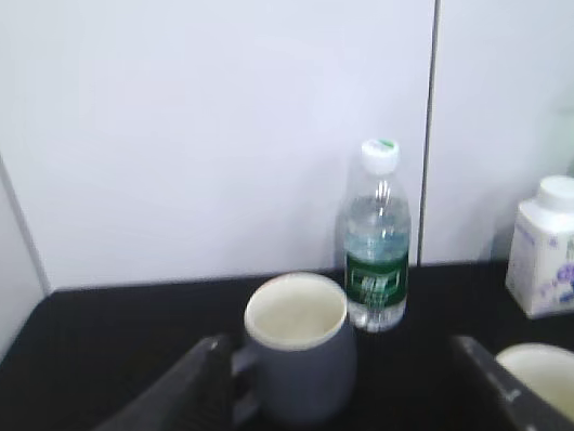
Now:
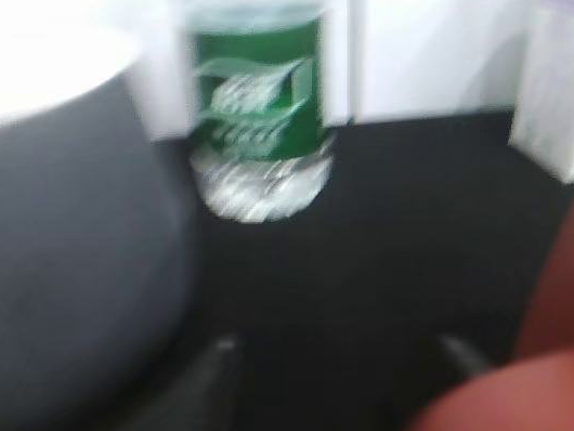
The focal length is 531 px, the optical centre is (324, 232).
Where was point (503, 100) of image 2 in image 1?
[504, 255]
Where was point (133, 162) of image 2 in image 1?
[349, 338]
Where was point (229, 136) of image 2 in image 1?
[365, 300]
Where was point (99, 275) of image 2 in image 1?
[339, 376]
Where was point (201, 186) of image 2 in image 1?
hidden
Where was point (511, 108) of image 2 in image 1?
[509, 260]
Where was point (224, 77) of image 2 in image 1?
[365, 276]
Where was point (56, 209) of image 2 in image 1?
[333, 358]
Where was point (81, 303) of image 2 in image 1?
[334, 385]
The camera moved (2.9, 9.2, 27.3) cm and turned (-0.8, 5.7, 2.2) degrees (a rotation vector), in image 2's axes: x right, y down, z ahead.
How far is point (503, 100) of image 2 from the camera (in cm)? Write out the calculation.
In image 1: (504, 255)
Lens distortion: small
With the camera's turn undone = (504, 255) rotated by (0.8, -5.7, -2.2) degrees = (447, 241)
Shift in y = 241 - 100 = 141 px
Pixels from centre = 241 - 232 = 9 px
Depth = (focal length * move down - pixels from centre * move ahead) / shift = (531 * 9.2 - 9 * 27.3) / 141 = (4885.2 - 245.7) / 141 = 4639.5 / 141 = 32.9 cm
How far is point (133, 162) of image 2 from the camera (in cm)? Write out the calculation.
In image 1: (349, 338)
Lens distortion: small
With the camera's turn undone = (349, 338) rotated by (0.8, -5.7, -2.2) degrees = (300, 330)
Shift in y = 330 - 162 = 168 px
Pixels from centre = 330 - 232 = 98 px
Depth = (focal length * move down - pixels from centre * move ahead) / shift = (531 * 9.2 - 98 * 27.3) / 168 = (4885.2 - 2675.4) / 168 = 2209.8 / 168 = 13.2 cm
